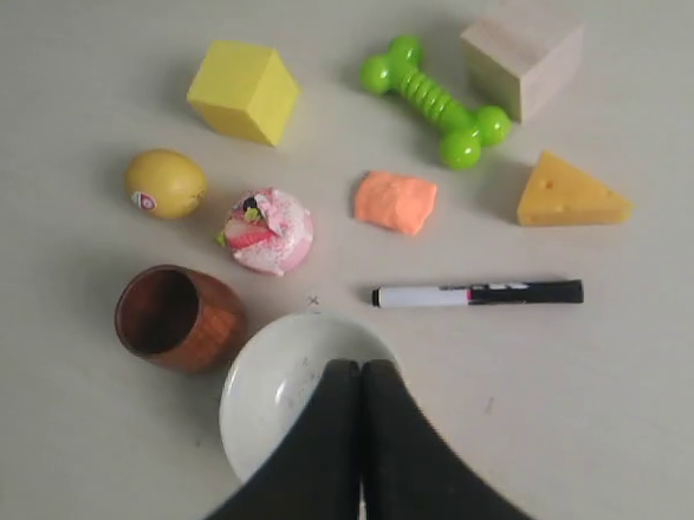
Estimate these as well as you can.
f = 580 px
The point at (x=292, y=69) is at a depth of 536 millimeters.
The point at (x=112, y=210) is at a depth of 539 millimeters.
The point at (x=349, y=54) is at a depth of 524 millimeters.
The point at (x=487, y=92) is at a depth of 462 millimeters.
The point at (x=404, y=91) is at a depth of 470 millimeters.
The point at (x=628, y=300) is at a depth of 392 millimeters.
